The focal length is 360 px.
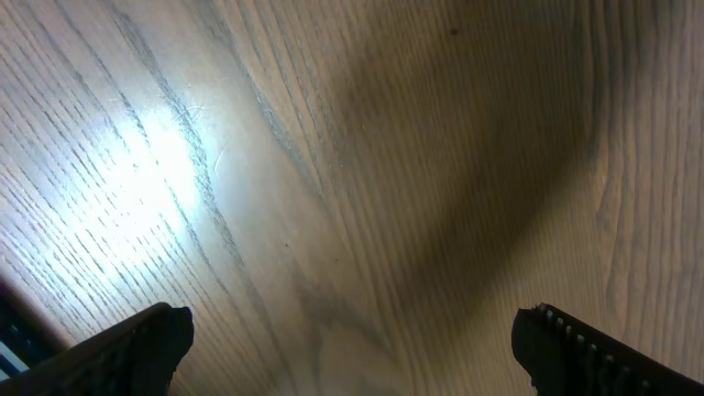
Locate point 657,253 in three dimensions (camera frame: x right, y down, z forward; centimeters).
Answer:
(24.6, 4.5, 28.7)

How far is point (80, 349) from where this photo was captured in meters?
0.067

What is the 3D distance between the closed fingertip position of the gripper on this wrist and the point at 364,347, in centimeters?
19.9

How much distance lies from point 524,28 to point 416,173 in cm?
10.7

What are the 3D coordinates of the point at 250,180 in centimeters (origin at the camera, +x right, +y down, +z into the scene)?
(-6.4, -1.1, 21.9)

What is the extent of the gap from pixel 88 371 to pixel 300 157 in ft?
0.540

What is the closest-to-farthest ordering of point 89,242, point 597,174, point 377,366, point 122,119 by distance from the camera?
point 122,119 < point 89,242 < point 597,174 < point 377,366

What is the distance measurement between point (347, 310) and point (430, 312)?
0.065 meters

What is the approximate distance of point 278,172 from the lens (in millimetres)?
219

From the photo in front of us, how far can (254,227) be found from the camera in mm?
230

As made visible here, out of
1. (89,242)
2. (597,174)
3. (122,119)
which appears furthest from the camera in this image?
(597,174)

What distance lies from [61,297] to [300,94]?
0.202 m

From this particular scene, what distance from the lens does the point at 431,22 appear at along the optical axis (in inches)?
7.96

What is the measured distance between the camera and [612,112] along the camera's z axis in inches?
9.38

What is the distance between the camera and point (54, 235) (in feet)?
0.700

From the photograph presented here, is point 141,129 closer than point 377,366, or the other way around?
point 141,129

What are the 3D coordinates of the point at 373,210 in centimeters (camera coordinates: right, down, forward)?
(1.3, 0.8, 23.8)

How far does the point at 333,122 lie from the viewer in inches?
8.41

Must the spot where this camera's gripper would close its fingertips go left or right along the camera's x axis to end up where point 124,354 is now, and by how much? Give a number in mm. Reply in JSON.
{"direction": "left", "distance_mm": 47}

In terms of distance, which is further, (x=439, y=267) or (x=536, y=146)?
(x=439, y=267)

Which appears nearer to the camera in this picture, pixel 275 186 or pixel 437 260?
pixel 275 186

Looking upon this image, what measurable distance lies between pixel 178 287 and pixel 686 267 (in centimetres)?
40.1

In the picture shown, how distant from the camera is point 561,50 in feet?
0.717

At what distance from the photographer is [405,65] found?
20.8 cm

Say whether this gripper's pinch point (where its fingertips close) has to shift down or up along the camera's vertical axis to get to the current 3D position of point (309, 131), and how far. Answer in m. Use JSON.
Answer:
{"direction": "up", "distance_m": 0.074}

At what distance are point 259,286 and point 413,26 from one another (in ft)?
0.627

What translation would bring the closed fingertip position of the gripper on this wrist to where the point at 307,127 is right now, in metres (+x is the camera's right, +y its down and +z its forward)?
(-0.027, -0.076, 0.117)
